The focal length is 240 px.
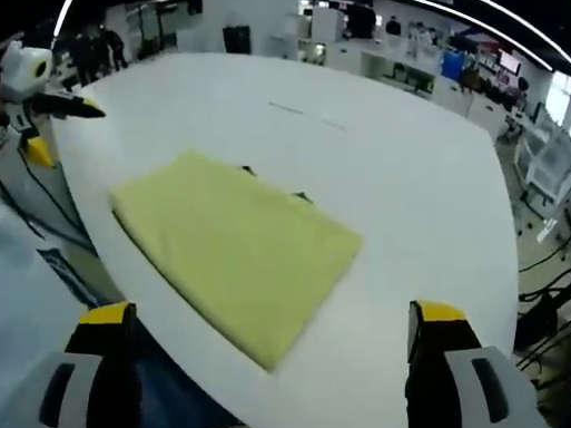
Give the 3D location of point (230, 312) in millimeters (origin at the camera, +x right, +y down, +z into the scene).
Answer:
(-59, 109, 239)

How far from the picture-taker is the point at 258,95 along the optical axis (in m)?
0.684

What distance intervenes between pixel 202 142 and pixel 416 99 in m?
0.879

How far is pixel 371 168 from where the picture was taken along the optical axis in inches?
17.15

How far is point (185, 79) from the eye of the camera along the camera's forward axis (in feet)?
2.809

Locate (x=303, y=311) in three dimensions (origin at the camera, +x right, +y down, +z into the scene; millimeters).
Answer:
(21, 108, 245)

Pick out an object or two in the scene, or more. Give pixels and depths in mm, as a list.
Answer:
- table (399, 169): 442 mm

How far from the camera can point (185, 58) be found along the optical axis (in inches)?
50.12

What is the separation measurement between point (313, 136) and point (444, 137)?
1.448ft

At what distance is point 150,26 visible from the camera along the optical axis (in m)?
3.871

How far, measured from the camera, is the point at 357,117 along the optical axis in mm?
600

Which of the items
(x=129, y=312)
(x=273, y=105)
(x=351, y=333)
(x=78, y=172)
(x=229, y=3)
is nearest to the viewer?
(x=129, y=312)

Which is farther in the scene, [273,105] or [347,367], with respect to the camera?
[273,105]

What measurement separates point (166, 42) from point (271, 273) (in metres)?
6.876

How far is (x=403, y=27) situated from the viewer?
4.115 metres

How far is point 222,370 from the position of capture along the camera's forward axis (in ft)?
0.646

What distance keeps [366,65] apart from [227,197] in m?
2.537

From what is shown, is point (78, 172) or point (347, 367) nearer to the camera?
point (347, 367)
